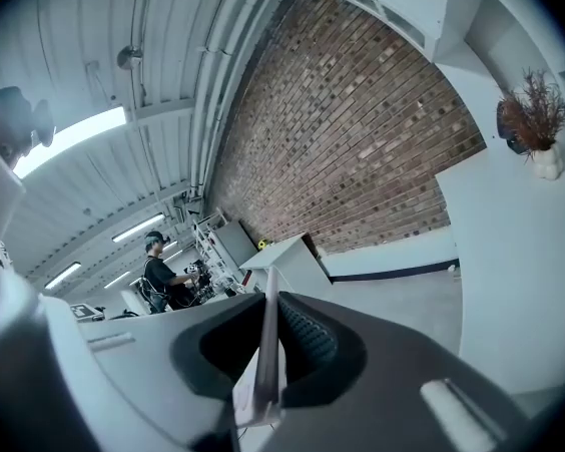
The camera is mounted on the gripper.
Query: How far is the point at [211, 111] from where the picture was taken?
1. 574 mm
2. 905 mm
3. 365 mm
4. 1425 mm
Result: 4.
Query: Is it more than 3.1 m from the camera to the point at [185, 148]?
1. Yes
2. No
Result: 2.
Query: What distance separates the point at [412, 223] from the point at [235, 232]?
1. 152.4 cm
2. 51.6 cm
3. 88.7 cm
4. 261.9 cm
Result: 4.
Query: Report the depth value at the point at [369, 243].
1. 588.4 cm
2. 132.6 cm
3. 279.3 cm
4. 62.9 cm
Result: 2.
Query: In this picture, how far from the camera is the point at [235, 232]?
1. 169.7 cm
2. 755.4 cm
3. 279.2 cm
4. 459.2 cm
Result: 3.
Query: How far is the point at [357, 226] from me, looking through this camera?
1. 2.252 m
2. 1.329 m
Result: 2.
